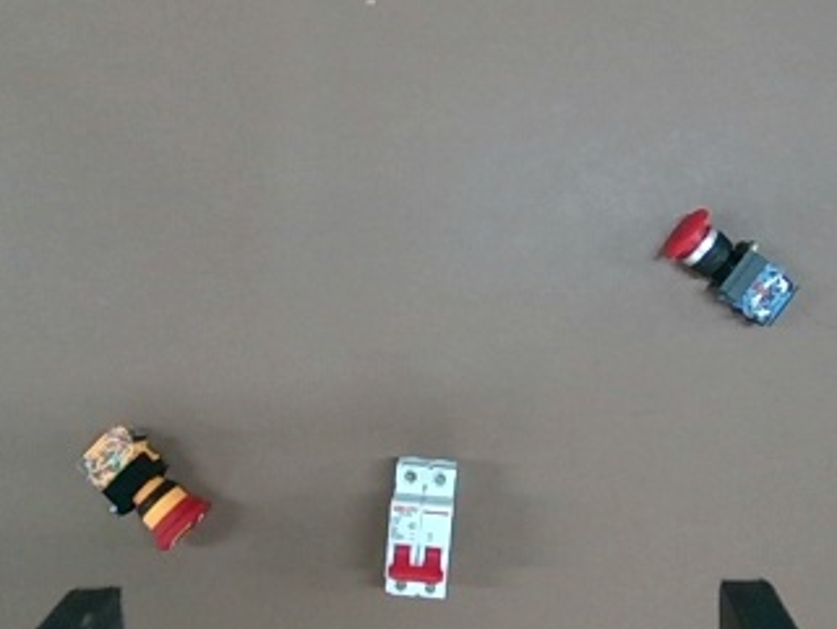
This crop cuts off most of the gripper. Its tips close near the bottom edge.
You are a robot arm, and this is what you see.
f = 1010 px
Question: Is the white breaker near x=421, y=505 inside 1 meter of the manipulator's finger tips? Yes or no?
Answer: Yes.

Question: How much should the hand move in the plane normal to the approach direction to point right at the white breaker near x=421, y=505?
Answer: Left 24 mm, down 143 mm.

